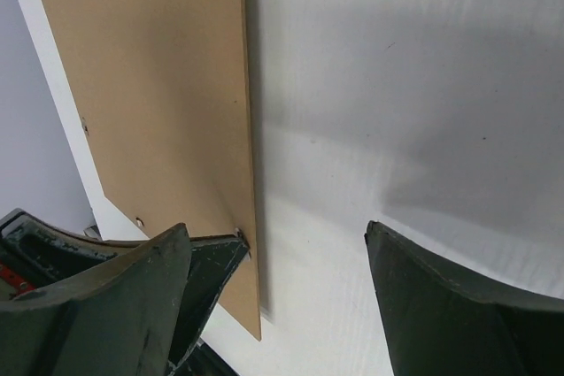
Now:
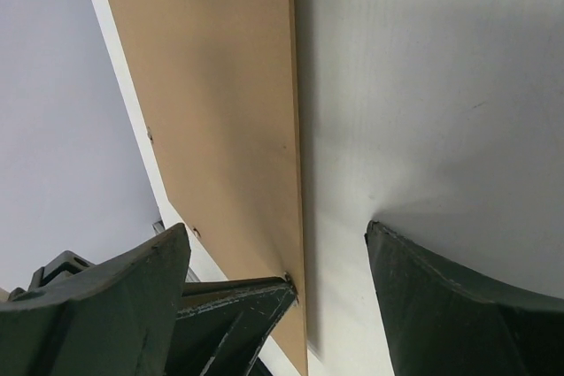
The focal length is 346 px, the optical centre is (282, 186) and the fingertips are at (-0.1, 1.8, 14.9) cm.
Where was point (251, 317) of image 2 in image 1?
[208, 267]
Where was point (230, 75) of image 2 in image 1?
[182, 46]
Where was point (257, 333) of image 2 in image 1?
[212, 285]
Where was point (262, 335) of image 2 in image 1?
[217, 290]
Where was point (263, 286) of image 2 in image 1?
[217, 239]
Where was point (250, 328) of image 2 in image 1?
[206, 279]
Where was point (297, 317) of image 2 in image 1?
[249, 272]
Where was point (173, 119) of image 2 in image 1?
[117, 101]
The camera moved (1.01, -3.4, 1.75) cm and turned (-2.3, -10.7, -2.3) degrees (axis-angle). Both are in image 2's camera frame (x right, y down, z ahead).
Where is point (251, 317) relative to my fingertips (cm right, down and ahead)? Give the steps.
Same point in image 1: (208, 267)
Lens distortion: small
With the camera's turn undone = (208, 267) rotated by (2.3, 10.7, 2.3) degrees = (271, 249)
Shift in y = 249 - 317 = -68 px
Pixels from centre = 249 - 186 = 63 px
Depth = (focal length * move down - pixels from centre * move ahead) / shift = (346 * (-3.4) - 63 * 1.75) / (-68) = (-1176.4 - 110.25) / (-68) = -1286.65 / (-68) = 18.9 cm
Right of the camera = (x - centre x) * depth / focal length = (251 - 282) * 18.9 / 346 = -1.7 cm
Down from the camera = (y - centre y) * depth / focal length = (317 - 186) * 18.9 / 346 = 7.2 cm
From the fingertips = (right, down, depth) - fingertips = (-1.7, 7.2, 18.9) - (-0.1, 1.8, 14.9) = (-1.6, 5.4, 4.0) cm
If I closed now, would that point be between the fingertips? no
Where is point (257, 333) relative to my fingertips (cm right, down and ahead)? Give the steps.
Same point in image 1: (212, 285)
Lens distortion: small
With the camera's turn undone = (212, 285) rotated by (2.3, 10.7, 2.3) degrees = (274, 267)
Shift in y = 267 - 333 = -66 px
Pixels from centre = 267 - 186 = 81 px
Depth = (focal length * move down - pixels from centre * move ahead) / shift = (346 * (-3.4) - 81 * 1.75) / (-66) = (-1176.4 - 141.75) / (-66) = -1318.15 / (-66) = 20.0 cm
Right of the camera = (x - centre x) * depth / focal length = (257 - 282) * 20.0 / 346 = -1.4 cm
Down from the camera = (y - centre y) * depth / focal length = (333 - 186) * 20.0 / 346 = 8.5 cm
From the fingertips = (right, down, depth) - fingertips = (-1.4, 8.5, 20.0) - (-0.1, 1.8, 14.9) = (-1.3, 6.7, 5.1) cm
If I closed now, would that point be between the fingertips? no
